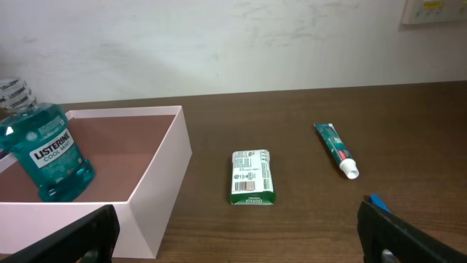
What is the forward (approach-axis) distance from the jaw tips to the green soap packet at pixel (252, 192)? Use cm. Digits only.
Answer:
16.1
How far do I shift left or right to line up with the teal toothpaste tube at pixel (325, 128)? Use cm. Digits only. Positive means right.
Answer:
16.4
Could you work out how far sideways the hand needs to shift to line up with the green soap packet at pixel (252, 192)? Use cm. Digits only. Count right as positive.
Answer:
2.4
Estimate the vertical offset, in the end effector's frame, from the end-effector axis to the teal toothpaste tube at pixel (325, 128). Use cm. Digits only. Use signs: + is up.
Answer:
-9.9
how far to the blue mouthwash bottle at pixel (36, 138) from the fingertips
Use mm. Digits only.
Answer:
311
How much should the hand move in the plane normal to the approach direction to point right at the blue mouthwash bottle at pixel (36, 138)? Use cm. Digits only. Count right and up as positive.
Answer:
[-24.2, -5.8]
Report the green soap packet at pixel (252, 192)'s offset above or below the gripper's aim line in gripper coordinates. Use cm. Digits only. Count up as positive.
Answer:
-11.8
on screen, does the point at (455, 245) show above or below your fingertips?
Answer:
below
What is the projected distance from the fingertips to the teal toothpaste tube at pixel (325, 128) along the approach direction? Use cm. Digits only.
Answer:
31.3
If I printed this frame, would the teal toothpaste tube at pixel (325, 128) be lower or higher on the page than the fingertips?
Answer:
higher
